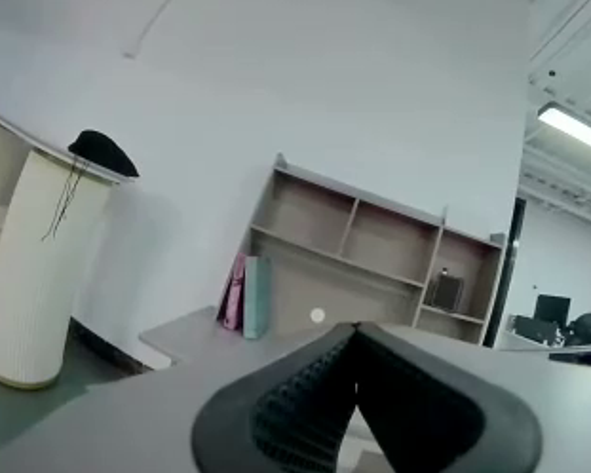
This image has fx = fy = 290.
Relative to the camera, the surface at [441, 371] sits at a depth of 7.1 cm.
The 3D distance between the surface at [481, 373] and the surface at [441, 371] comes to 1.1 cm.
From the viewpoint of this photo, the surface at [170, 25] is 122.3 cm away.
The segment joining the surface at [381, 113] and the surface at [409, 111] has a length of 12.8 cm.
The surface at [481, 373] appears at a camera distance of 6.7 cm.
